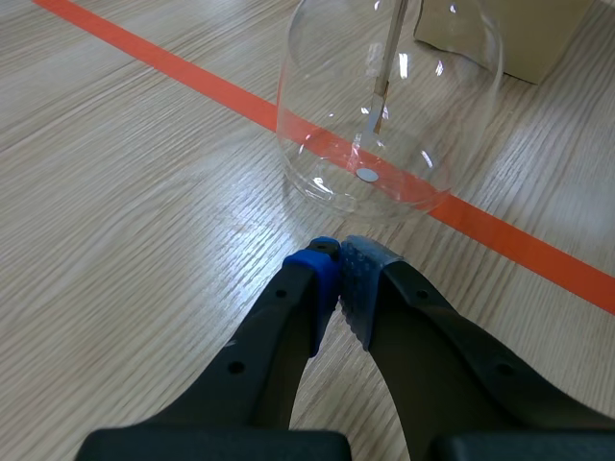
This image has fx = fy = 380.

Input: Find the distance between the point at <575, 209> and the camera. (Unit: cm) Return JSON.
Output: {"value_cm": 19.7}
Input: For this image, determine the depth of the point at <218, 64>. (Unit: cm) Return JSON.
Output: {"value_cm": 26.0}
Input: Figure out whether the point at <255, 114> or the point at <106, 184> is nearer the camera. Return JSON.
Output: {"value": "point at <106, 184>"}
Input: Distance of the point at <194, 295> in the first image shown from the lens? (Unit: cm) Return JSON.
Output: {"value_cm": 16.3}
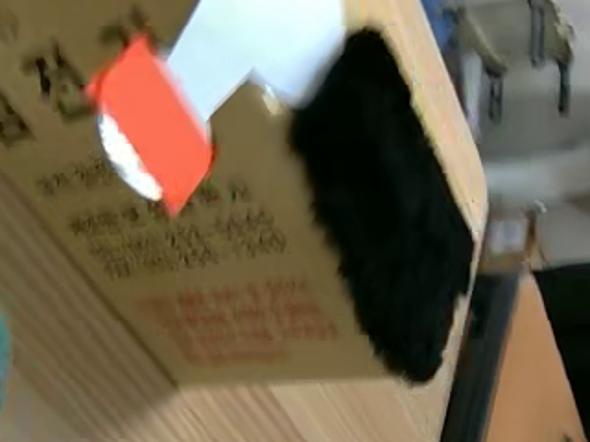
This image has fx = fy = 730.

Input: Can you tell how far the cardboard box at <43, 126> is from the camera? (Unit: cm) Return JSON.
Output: {"value_cm": 21.4}
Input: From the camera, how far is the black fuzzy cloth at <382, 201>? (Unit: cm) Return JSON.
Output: {"value_cm": 20.6}
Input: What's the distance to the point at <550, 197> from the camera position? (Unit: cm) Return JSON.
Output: {"value_cm": 233.9}
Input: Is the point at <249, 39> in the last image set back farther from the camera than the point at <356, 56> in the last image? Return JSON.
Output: {"value": false}
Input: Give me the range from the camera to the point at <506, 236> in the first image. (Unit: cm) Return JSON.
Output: {"value_cm": 18.6}
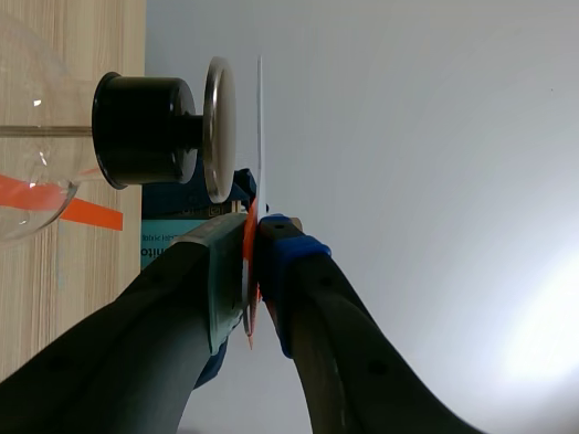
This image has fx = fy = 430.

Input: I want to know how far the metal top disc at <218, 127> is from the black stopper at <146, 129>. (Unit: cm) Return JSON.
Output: {"value_cm": 2.2}
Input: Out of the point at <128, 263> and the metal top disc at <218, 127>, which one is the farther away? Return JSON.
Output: {"value": "point at <128, 263>"}
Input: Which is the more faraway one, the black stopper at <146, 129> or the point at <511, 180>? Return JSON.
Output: {"value": "point at <511, 180>"}
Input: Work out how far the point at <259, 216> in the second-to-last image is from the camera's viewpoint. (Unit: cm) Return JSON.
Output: {"value_cm": 20.6}
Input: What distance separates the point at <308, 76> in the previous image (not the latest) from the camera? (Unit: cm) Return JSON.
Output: {"value_cm": 20.1}
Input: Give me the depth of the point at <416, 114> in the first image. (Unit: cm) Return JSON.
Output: {"value_cm": 23.6}
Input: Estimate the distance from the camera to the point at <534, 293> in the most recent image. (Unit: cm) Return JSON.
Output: {"value_cm": 134.6}
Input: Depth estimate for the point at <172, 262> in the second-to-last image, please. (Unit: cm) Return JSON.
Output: {"value_cm": 23.5}
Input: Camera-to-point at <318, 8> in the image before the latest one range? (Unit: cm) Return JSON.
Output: {"value_cm": 21.4}
